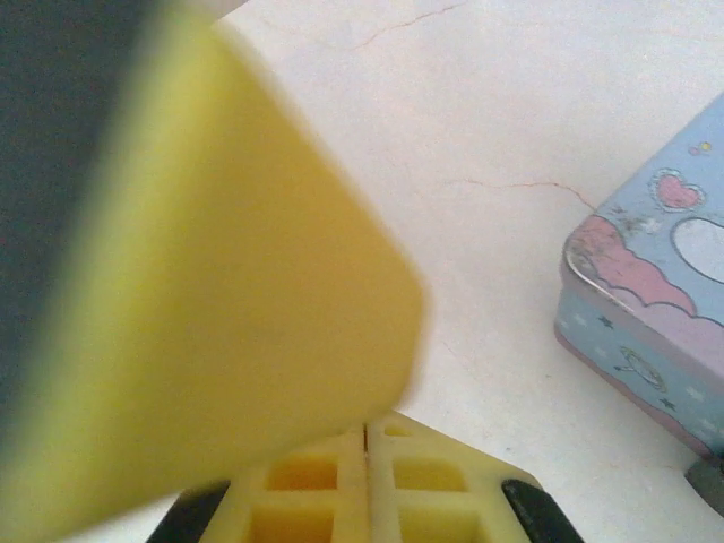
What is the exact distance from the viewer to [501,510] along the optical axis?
0.187 feet

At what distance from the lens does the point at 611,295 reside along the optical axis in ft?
0.49

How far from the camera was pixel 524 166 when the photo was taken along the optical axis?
27.6cm

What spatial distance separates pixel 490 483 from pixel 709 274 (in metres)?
0.13

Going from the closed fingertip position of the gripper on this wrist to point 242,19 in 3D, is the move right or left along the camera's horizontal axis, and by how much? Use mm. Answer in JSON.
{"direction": "left", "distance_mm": 126}

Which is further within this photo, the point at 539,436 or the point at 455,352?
the point at 455,352

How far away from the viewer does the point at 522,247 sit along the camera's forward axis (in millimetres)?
249

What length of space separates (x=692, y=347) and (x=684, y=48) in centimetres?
25.0

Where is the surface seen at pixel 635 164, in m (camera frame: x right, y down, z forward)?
(0.159, -0.062, 0.255)

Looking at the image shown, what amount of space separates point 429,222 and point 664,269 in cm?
14.3

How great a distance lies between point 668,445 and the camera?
186 mm

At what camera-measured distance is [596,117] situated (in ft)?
0.91

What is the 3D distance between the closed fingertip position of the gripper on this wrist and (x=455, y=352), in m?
0.15

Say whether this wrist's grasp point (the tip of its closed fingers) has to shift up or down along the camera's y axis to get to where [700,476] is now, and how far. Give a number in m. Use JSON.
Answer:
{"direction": "down", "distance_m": 0.045}

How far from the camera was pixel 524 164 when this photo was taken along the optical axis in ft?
0.91

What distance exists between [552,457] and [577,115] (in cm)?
20.9

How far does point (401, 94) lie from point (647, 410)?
0.865 feet

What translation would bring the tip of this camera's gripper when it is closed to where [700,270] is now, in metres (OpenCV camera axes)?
(0.112, -0.034, 0.052)

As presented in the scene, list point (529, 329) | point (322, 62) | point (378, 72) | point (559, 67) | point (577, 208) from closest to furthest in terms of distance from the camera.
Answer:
point (529, 329), point (577, 208), point (559, 67), point (378, 72), point (322, 62)

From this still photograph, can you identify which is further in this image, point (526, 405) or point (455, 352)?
point (455, 352)

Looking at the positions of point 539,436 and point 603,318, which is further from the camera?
point 539,436

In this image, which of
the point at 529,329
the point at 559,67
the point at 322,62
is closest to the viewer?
the point at 529,329

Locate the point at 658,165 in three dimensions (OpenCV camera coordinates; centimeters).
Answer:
(11.4, -4.0, 16.8)

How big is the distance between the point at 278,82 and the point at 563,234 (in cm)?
28.1

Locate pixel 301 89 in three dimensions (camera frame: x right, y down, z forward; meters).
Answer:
(-0.050, -0.155, 0.379)

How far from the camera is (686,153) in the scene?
167mm

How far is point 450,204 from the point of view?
0.910ft
